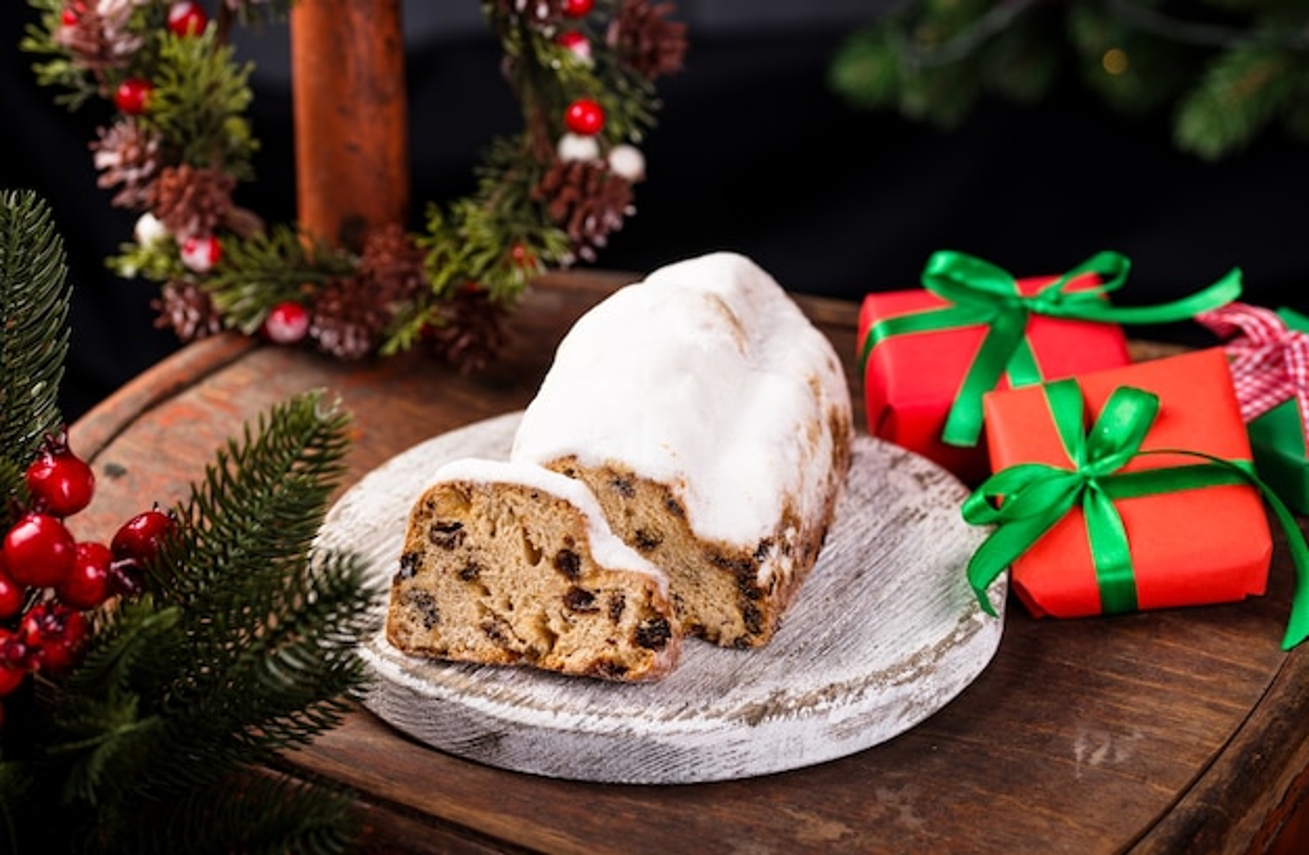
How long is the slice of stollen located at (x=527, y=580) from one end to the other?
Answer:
9.6 cm
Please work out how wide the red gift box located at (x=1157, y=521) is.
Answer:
10.6 cm
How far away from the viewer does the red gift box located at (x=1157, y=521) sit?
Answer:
97.0 cm
